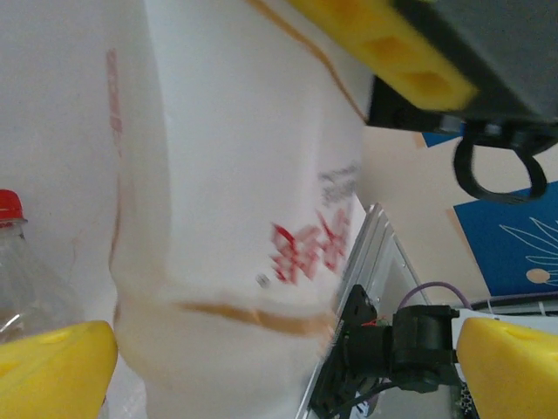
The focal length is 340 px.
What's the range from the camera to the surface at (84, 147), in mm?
263

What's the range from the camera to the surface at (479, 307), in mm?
674

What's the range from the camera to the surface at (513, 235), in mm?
582

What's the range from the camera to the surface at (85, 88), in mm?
276

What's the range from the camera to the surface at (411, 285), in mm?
706

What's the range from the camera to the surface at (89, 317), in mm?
236

